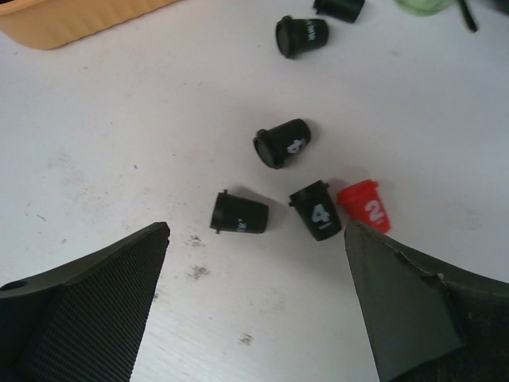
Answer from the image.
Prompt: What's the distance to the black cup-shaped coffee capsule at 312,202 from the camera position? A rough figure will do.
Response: 0.24m

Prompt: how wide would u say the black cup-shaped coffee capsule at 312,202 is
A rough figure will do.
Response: 0.03m

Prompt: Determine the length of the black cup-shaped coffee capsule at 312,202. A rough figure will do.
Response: 0.04m

